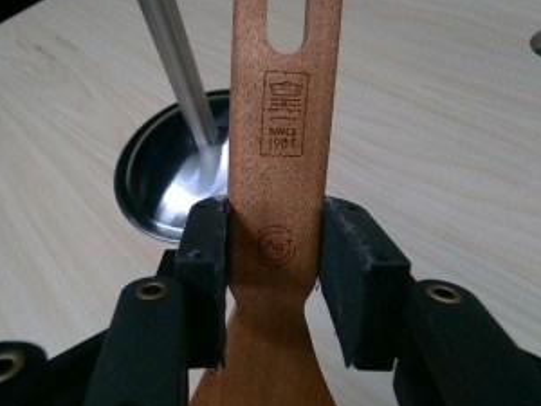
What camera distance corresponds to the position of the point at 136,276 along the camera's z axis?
0.773ft

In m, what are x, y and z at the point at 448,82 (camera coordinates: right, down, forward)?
(0.127, -0.088, 0.294)

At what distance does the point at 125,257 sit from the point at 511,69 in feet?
0.97

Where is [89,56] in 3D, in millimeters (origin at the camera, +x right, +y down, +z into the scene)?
(-187, -151, 386)

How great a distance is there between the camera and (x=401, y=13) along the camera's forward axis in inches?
13.76

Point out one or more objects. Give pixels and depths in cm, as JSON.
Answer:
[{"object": "spatula", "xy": [278, 163], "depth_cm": 9.5}]

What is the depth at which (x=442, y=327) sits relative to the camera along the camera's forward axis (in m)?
0.06

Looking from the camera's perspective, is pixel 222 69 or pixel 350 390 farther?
pixel 222 69

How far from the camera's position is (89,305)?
0.748 feet

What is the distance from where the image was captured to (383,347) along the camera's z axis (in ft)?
0.25

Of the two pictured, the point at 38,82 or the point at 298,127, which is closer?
the point at 298,127

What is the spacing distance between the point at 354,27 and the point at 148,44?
199 millimetres

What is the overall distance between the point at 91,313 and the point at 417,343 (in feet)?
0.69

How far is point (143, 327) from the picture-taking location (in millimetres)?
58

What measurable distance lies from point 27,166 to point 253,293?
0.29 metres

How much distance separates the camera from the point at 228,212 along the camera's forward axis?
95mm

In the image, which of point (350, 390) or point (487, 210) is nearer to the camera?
point (350, 390)

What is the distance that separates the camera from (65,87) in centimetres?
36.1
